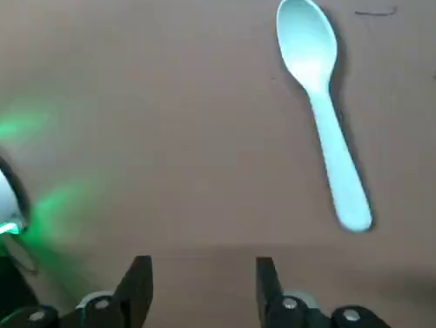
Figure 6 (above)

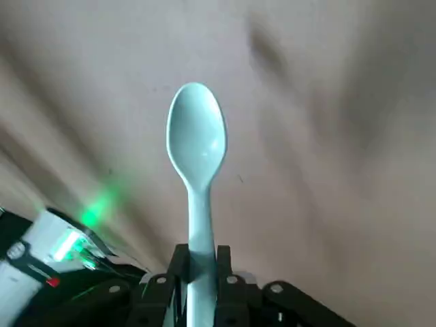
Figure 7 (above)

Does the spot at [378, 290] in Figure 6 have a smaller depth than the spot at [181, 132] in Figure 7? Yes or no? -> No
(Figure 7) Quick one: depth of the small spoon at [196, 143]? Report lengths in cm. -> 14.5 centimeters
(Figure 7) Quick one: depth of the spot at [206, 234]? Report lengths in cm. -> 13.8 centimeters
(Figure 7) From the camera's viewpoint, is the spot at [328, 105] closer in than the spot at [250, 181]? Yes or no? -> Yes
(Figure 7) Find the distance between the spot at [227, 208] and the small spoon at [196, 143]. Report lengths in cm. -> 15.9 centimeters
